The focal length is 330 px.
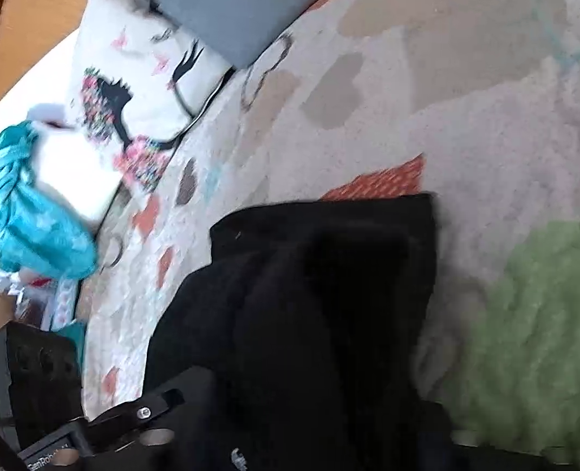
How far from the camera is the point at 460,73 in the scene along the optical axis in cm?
14.0

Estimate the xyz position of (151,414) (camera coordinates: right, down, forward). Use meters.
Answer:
(-0.064, 0.078, 0.125)

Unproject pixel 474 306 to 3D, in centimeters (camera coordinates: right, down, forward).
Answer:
(6.4, 2.3, 10.1)

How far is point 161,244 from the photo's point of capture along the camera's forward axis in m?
0.490

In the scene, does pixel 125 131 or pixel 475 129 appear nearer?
pixel 475 129

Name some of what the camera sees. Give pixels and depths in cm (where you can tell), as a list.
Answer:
- printed pillow (140, 102): 47.9 cm
- teal cloth (26, 205): 62.7 cm
- pants (313, 281)

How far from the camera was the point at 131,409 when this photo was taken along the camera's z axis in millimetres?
130

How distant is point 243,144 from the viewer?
331 millimetres

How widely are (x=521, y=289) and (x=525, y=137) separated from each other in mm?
63

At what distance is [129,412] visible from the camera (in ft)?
0.418

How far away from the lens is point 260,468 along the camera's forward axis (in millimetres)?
81

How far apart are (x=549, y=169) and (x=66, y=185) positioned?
0.888m

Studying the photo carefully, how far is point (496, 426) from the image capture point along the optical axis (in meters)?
0.077

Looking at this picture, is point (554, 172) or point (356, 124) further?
point (356, 124)

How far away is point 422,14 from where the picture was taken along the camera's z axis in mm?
176

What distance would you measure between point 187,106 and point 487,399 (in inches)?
20.70

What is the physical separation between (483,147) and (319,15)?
27.8 centimetres

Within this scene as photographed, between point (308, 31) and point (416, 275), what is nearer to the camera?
point (416, 275)
